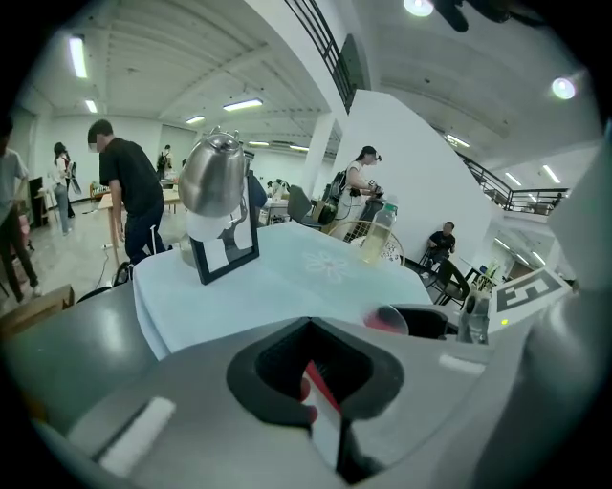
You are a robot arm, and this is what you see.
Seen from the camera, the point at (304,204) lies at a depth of 61 in.
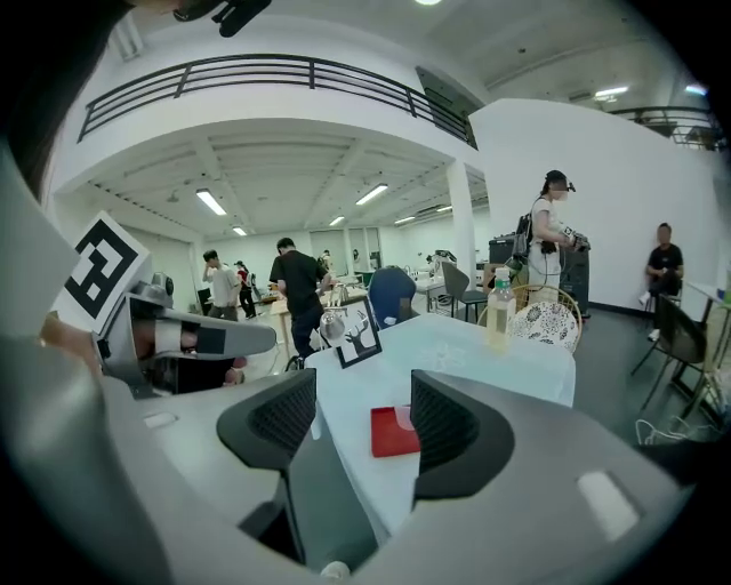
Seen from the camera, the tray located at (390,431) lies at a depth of 10 in.
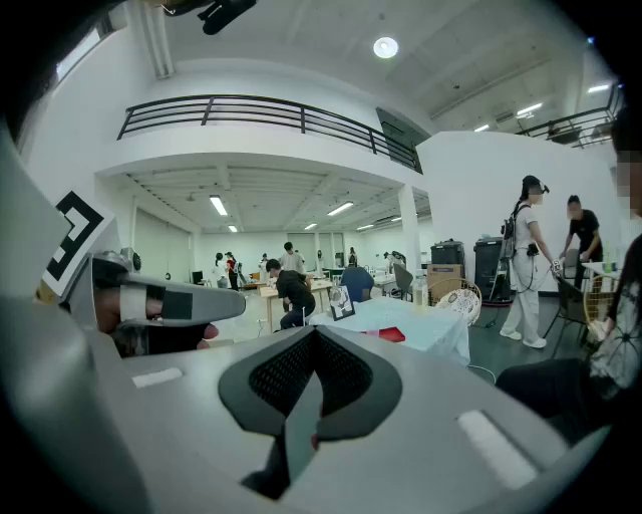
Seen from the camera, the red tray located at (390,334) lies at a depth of 23 in.
